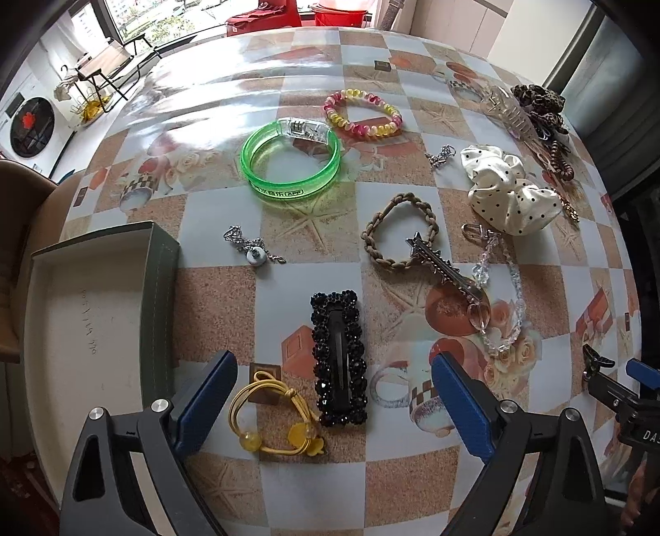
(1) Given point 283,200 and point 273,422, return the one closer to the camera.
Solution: point 273,422
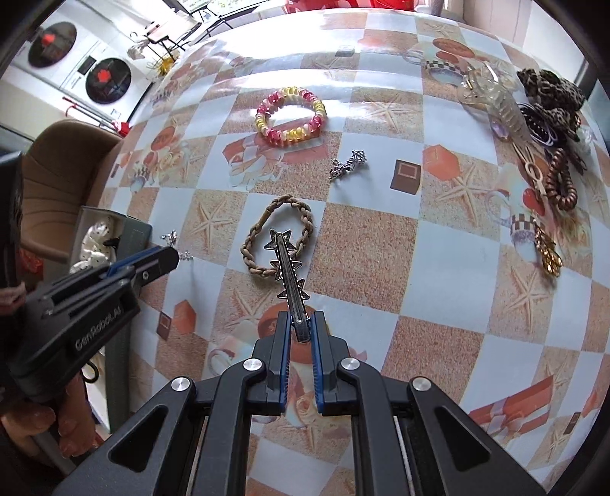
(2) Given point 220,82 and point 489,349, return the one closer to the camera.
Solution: point 489,349
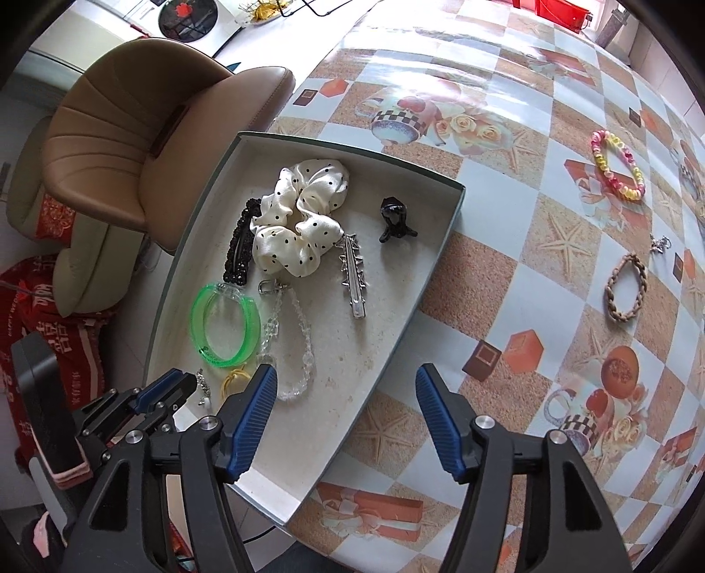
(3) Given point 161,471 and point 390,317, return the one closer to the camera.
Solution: point 161,471
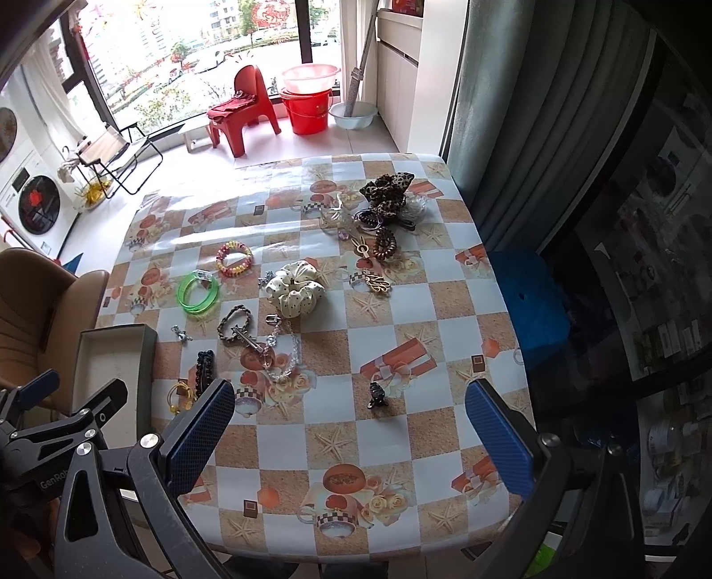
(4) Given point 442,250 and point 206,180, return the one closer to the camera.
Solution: point 442,250
